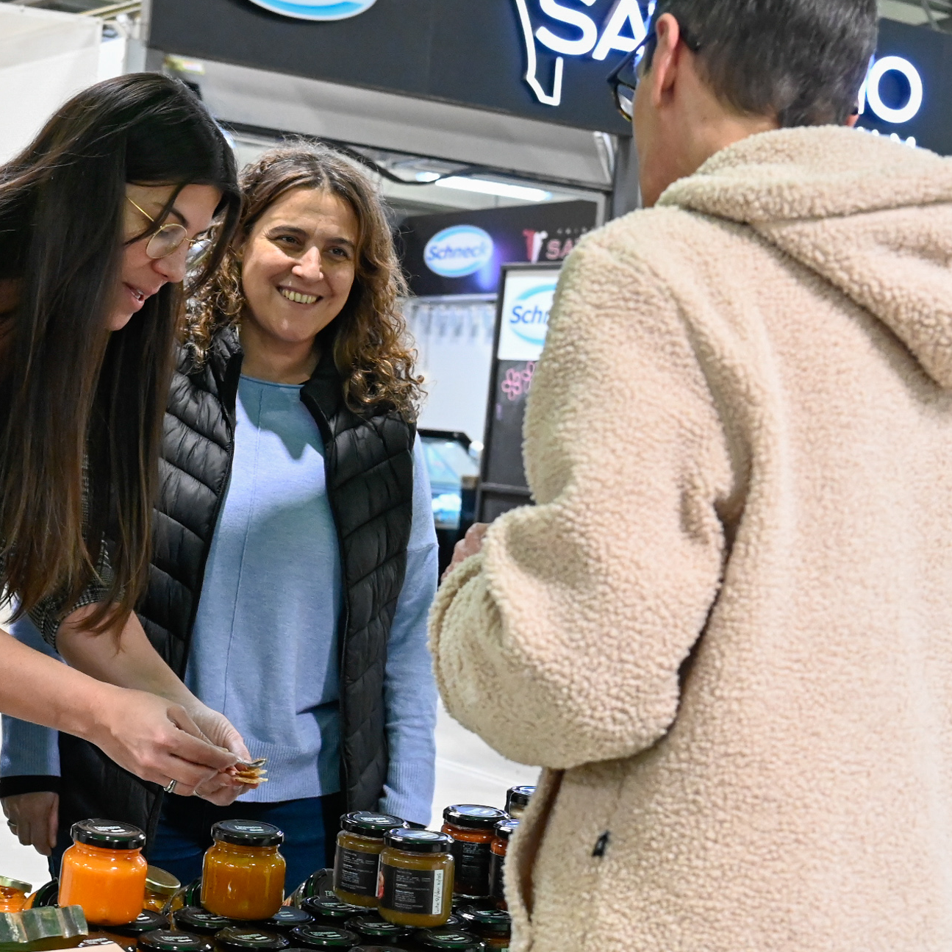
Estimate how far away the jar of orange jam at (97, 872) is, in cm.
169.7
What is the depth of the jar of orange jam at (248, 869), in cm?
179.5
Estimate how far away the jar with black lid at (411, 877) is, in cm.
178.6
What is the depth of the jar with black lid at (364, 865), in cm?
188.3
